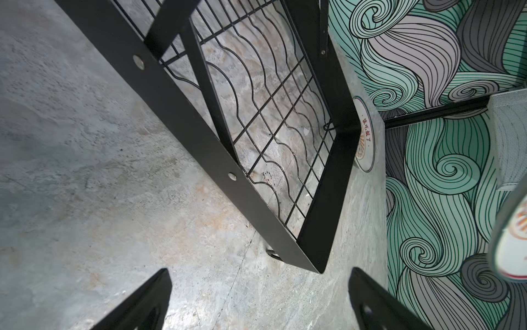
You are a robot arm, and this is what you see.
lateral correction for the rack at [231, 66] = Left
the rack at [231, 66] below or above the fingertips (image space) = Above
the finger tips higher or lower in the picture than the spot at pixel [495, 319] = Higher
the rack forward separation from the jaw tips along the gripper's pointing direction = 7.8 in
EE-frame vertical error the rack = Up by 3.6 in
